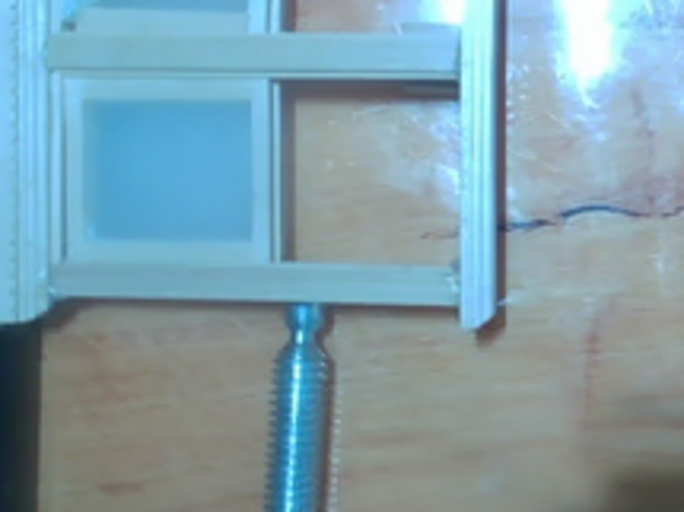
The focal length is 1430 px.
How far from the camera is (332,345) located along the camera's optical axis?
0.43 m

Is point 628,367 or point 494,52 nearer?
point 494,52

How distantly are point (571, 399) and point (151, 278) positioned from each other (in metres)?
0.12

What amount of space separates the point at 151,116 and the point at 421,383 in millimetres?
109

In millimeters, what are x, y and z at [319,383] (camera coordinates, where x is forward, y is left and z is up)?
(424, 6, -37)

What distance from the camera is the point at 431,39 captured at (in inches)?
15.37

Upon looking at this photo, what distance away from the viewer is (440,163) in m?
0.43

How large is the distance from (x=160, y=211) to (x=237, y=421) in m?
0.07

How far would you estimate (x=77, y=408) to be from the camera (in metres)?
0.45

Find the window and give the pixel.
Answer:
[240,68]

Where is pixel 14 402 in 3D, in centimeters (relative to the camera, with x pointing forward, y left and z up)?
(44.0, 9.3, -4.2)

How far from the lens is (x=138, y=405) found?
0.45 metres

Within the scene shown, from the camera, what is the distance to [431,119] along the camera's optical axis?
427 millimetres

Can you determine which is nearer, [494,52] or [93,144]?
[494,52]

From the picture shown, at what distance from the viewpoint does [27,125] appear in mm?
417

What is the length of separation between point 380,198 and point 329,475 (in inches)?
3.30

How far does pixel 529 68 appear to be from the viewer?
421 millimetres
